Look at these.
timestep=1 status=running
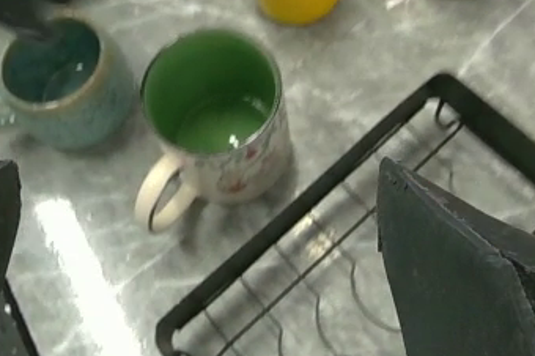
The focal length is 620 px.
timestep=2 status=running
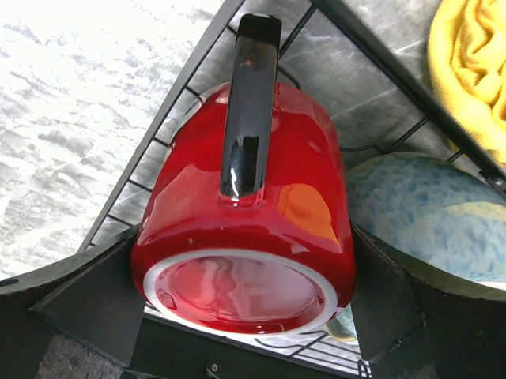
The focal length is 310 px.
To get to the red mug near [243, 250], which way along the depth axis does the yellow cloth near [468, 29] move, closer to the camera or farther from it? closer
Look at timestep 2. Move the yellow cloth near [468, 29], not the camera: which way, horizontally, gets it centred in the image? left
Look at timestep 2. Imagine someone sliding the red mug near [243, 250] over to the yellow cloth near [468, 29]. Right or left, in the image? right
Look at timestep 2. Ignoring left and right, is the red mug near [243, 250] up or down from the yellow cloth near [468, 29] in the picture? down
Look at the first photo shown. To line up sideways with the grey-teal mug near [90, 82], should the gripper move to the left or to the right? left
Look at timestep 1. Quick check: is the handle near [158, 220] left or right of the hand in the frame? left
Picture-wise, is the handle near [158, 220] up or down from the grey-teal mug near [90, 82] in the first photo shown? down
